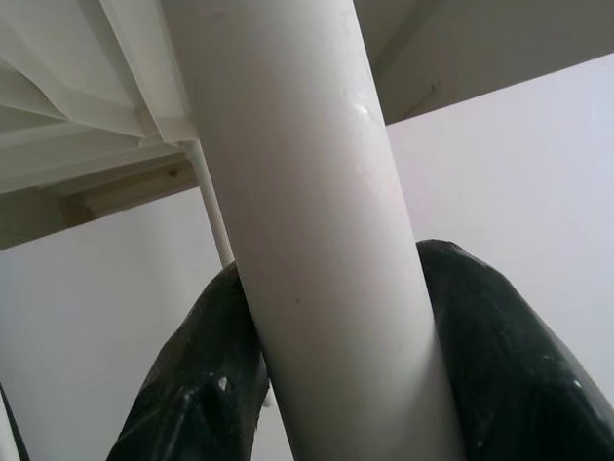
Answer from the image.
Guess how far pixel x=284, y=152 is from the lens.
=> Approx. 6.2cm.
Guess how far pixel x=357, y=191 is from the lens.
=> Approx. 6.5cm.
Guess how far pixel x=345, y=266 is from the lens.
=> Approx. 6.5cm.
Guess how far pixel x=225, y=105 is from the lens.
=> Approx. 6.2cm.
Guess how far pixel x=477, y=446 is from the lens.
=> Approx. 6.3cm.
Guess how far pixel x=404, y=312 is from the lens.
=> Approx. 6.6cm.
